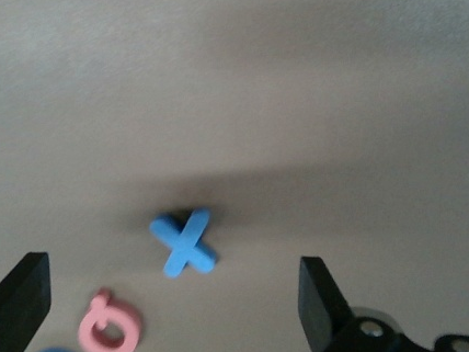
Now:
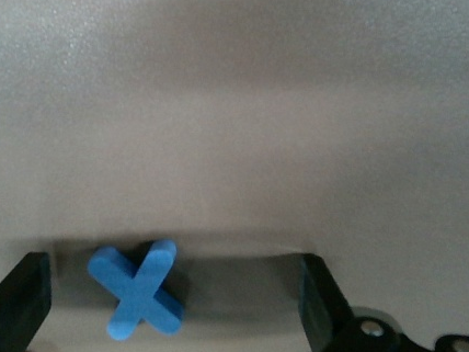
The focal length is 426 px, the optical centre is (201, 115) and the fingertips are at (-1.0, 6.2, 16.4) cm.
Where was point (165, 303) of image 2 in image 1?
[203, 251]
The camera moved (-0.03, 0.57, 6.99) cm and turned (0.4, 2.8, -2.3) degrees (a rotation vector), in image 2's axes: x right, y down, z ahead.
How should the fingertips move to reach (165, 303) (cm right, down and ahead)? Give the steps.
In image 1: (203, 251)
Lens distortion: small
Without the rotation = (203, 251) rotated by (-0.4, -2.8, 2.3) degrees = (177, 254)
Shift in y = 254 - 303 = -49 px
Pixels from centre = 254 - 115 = 139 px
Depth = (focal length * move down - pixels from centre * move ahead) / shift = (426 * 0.57 - 139 * 6.99) / (-49) = (242.82 - 971.61) / (-49) = -728.79 / (-49) = 14.9 cm
Right of the camera = (x - centre x) * depth / focal length = (165 - 201) * 14.9 / 426 = -1.3 cm
Down from the camera = (y - centre y) * depth / focal length = (303 - 115) * 14.9 / 426 = 6.6 cm
From the fingertips = (right, down, depth) - fingertips = (-1.3, 6.6, 14.9) - (-1.0, 6.2, 16.4) = (-0.3, 0.4, -1.5) cm
Would the fingertips close on that exact spot? yes
